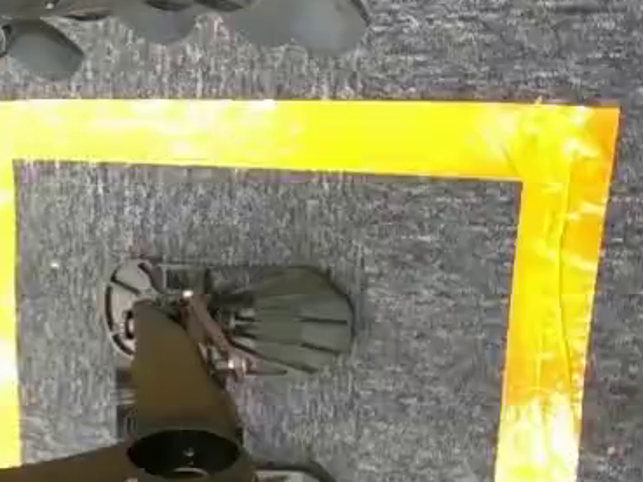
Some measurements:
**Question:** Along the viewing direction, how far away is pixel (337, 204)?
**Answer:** 24.8 inches

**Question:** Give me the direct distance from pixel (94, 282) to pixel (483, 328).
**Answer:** 13.9 inches

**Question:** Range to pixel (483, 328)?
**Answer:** 24.2 inches

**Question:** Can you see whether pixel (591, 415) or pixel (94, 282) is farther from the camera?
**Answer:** Pixel (94, 282)

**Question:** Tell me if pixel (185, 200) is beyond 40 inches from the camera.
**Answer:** No

